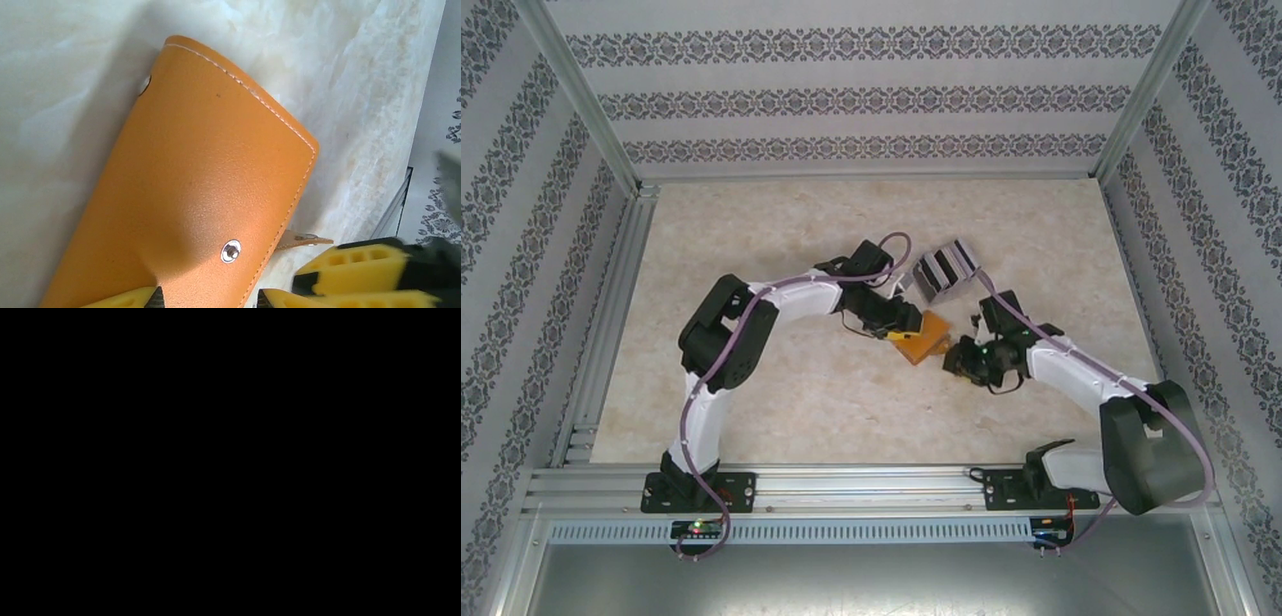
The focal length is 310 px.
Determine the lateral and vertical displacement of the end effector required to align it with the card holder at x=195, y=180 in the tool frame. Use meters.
0.004 m to the left; 0.036 m up
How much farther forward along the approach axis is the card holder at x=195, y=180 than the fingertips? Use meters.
0.011 m
